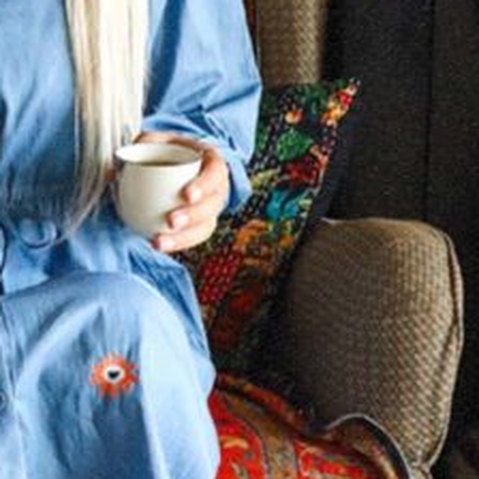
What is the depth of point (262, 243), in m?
2.322
